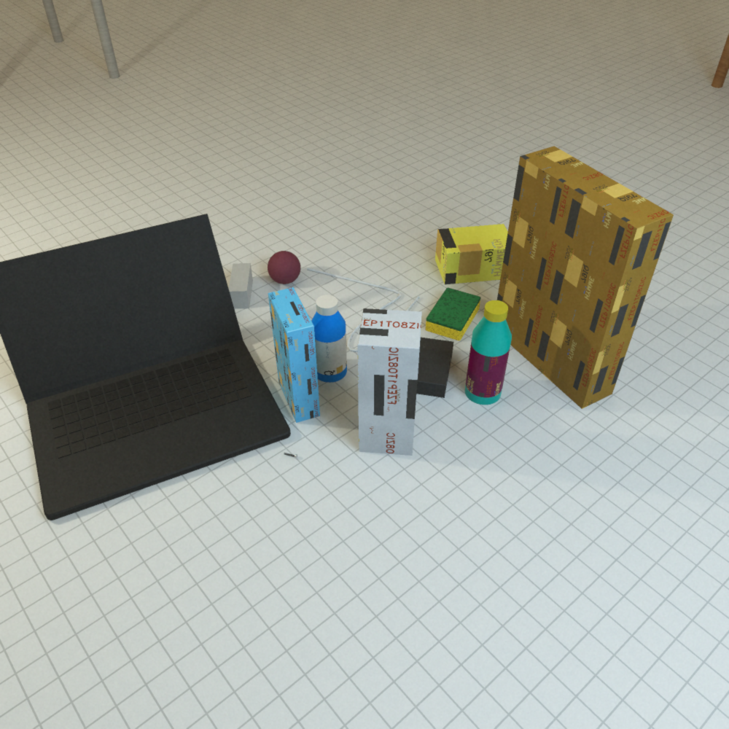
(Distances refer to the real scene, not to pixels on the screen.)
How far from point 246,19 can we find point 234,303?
1.525 m

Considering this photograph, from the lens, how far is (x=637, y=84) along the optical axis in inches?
72.58

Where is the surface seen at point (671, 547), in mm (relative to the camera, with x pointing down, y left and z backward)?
(216, -361, -814)

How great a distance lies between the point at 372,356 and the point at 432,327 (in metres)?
0.309

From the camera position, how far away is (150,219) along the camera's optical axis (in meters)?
1.353

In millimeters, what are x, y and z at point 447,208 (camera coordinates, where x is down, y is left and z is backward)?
(-312, -167, -1382)

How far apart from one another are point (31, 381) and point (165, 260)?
25.2 centimetres

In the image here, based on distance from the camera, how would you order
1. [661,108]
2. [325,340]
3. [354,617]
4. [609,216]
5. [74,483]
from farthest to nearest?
[661,108], [325,340], [74,483], [609,216], [354,617]

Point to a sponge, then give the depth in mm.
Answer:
(453,313), 1094 mm

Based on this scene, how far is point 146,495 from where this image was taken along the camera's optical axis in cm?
87.2

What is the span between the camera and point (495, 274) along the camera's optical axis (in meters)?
1.194

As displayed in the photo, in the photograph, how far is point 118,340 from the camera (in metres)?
1.006

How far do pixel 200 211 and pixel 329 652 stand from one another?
0.933 metres

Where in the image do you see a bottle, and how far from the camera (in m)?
[488, 355], 0.921 m

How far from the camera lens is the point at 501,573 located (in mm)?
791

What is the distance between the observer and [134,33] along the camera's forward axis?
215.5 cm

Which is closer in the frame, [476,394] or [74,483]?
[74,483]

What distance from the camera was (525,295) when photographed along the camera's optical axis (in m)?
1.001

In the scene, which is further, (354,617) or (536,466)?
(536,466)
